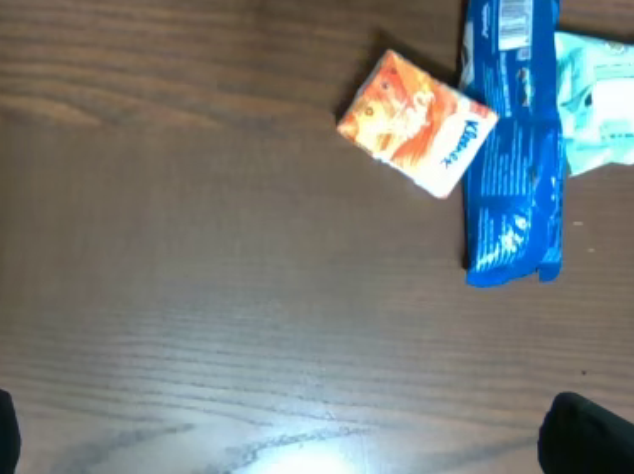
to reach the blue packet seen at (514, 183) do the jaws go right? yes
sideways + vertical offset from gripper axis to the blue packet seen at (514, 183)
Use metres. 0.129 m to the right, 0.037 m down
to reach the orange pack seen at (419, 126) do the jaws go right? yes
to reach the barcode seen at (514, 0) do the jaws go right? yes
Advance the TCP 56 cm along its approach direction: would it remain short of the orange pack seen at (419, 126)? no
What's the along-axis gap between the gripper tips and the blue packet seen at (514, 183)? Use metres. 0.208 m
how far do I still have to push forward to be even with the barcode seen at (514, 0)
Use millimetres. 249 mm
